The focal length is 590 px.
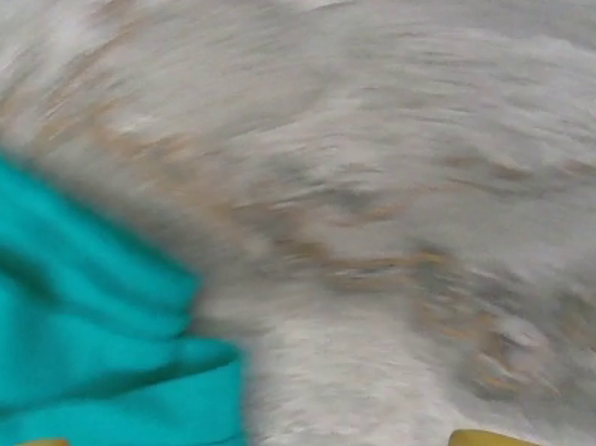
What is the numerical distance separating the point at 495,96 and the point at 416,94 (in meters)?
0.02

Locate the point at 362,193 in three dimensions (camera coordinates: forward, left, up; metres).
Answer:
(0.159, -0.017, 0.008)

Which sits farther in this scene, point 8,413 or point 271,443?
point 271,443

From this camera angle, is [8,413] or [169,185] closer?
[8,413]

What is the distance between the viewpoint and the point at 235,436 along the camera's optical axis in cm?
15.0

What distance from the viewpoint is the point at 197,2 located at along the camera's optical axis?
0.15 m

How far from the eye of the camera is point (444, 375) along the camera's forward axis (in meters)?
0.16

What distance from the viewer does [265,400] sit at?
0.16 m

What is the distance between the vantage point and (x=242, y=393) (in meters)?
0.16

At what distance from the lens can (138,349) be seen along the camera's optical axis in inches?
5.68

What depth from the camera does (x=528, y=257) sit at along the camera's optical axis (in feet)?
0.53

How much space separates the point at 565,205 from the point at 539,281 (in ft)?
0.07

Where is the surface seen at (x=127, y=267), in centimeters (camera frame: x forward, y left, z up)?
(14.8, 4.4, -1.2)

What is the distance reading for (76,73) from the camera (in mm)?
154

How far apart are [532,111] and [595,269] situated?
4.6 centimetres

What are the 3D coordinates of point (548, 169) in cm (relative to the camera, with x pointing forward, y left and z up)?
(16.1, -6.7, 1.4)

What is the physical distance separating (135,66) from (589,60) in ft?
0.40

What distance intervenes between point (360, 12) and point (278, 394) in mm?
105

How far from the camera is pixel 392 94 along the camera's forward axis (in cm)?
15.8

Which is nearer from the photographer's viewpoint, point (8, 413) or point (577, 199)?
point (8, 413)

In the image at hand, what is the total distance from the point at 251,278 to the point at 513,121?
0.267 ft
